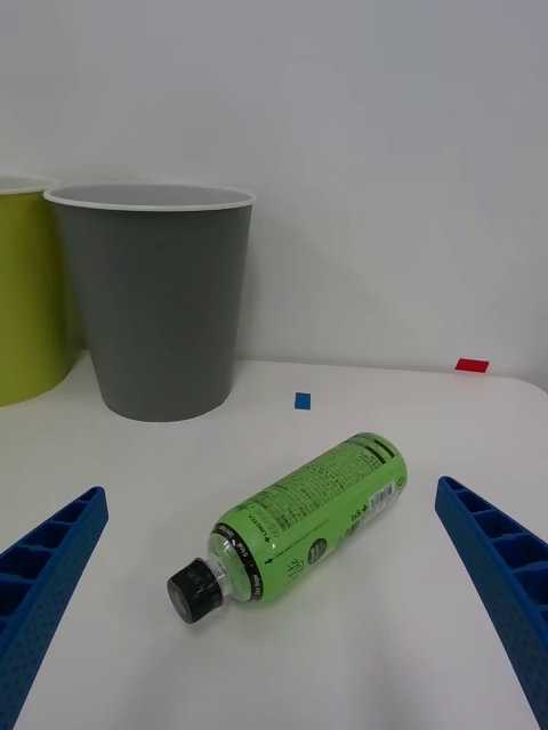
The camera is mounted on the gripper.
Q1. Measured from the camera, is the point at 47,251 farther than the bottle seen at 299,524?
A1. yes

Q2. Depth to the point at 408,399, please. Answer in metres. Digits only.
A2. 0.566

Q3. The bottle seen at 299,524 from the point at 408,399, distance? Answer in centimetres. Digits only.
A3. 31.6

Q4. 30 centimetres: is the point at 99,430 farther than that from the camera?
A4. yes

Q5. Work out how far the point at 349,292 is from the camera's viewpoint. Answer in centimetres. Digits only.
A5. 60.0

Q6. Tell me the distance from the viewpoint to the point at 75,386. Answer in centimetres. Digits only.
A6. 55.1

